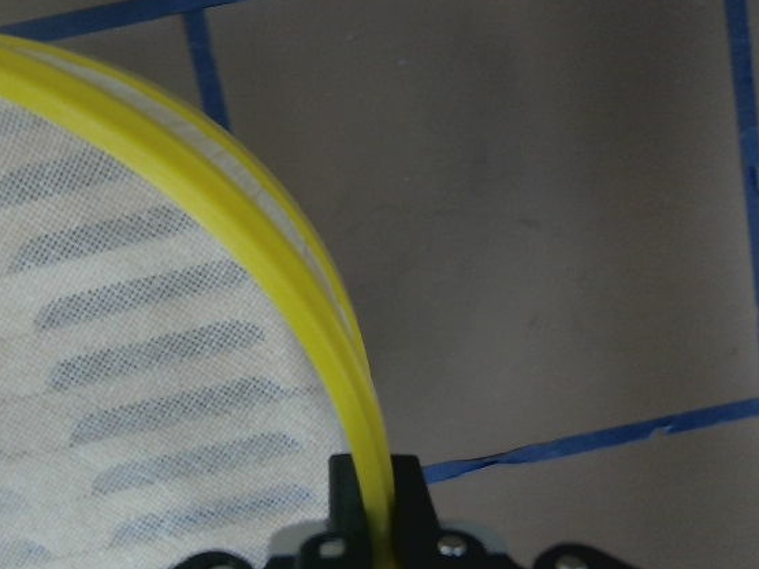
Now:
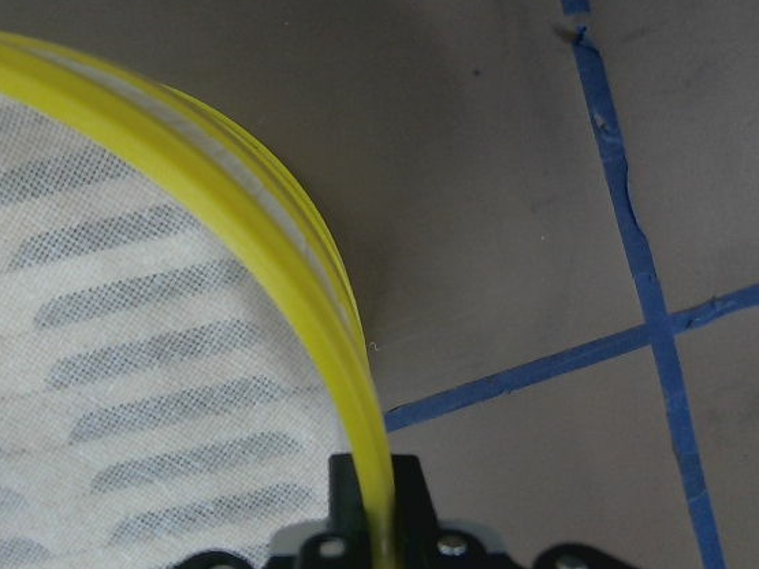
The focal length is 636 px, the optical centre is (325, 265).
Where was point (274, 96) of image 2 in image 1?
out of view
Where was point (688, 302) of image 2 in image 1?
hidden
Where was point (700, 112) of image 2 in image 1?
hidden
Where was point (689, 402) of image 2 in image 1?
hidden
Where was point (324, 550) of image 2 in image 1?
on the gripper
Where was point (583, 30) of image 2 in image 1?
hidden
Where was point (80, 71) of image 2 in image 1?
moved
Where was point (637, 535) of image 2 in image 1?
out of view
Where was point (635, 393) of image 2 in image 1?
hidden
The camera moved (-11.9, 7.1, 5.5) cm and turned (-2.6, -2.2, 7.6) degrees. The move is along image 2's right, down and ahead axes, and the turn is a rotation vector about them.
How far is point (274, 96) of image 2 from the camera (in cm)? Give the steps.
Same point in image 1: out of view, so can't triangulate
Depth by eye ≈ 24.1 cm
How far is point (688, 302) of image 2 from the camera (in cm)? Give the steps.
Same point in image 1: hidden, so can't triangulate
Depth by eye ≈ 26.1 cm
